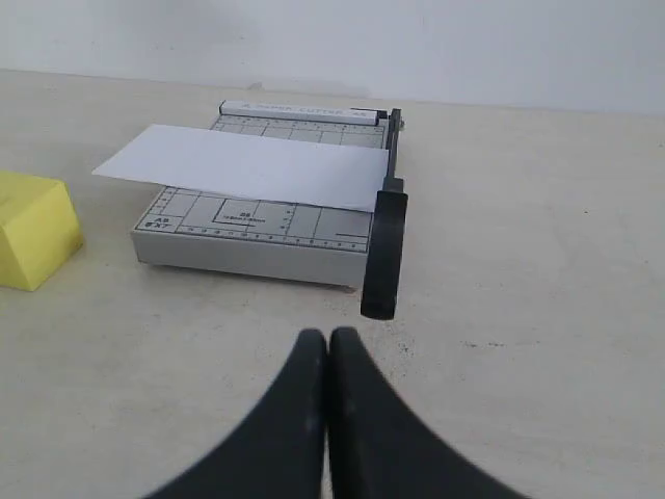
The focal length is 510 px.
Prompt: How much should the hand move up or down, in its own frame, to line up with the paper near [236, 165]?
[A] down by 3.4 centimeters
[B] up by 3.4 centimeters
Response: [A] down by 3.4 centimeters

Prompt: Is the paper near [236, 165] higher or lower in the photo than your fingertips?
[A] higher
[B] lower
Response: [A] higher

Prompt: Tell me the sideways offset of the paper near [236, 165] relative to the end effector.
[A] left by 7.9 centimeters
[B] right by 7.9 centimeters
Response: [A] left by 7.9 centimeters

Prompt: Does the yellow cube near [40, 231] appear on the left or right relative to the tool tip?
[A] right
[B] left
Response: [B] left

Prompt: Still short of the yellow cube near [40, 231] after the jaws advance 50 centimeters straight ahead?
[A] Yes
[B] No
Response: [B] No

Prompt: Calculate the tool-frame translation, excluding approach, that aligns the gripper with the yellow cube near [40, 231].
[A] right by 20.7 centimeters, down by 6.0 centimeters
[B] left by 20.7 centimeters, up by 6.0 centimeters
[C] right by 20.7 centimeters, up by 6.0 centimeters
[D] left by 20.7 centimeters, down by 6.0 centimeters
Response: [D] left by 20.7 centimeters, down by 6.0 centimeters

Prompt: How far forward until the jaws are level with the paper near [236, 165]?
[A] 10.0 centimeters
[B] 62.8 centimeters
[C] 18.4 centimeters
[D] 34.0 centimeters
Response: [D] 34.0 centimeters

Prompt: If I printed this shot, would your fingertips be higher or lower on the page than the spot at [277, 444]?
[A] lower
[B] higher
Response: [B] higher

